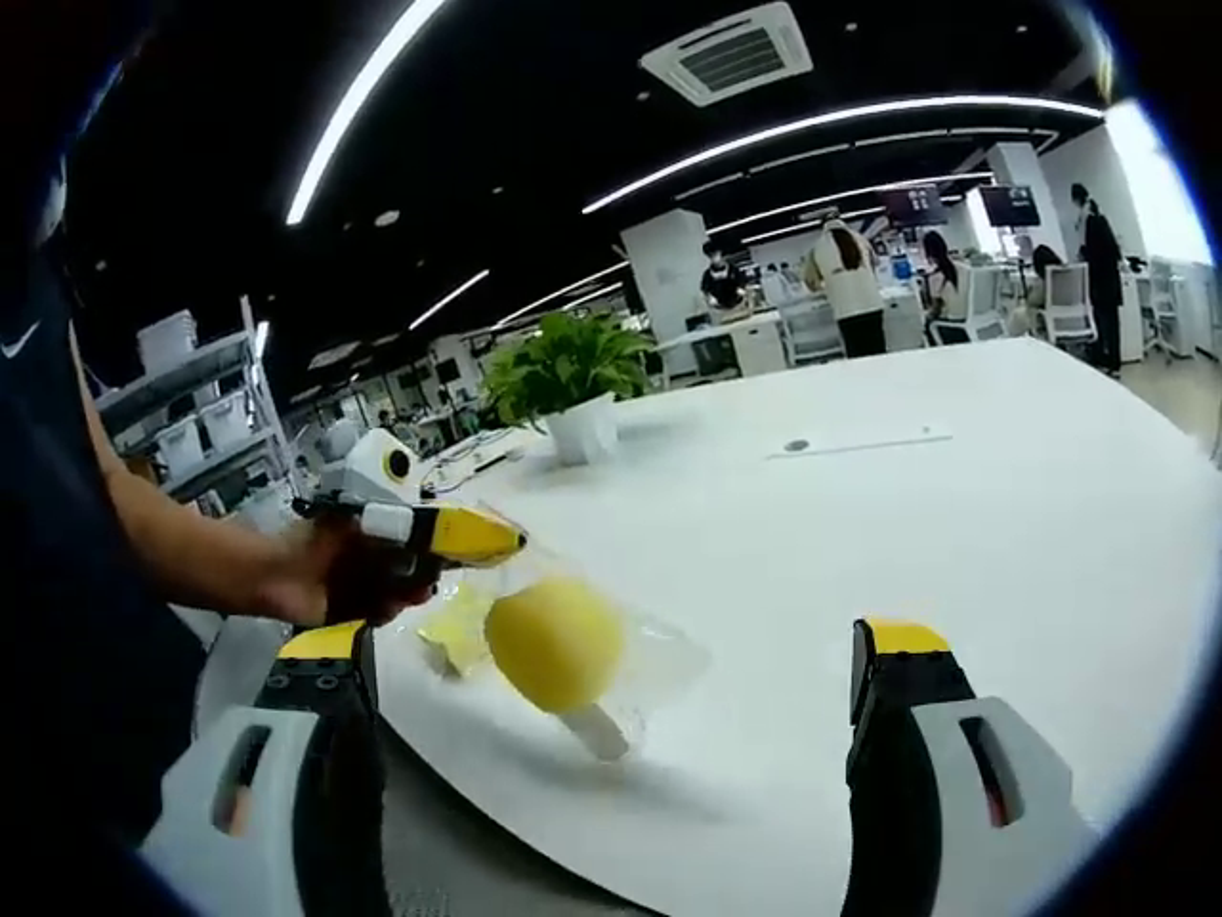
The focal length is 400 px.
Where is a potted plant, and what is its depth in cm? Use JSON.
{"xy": [562, 377], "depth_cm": 75.4}
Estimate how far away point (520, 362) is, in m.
0.792
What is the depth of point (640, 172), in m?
3.551
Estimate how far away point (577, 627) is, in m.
0.169
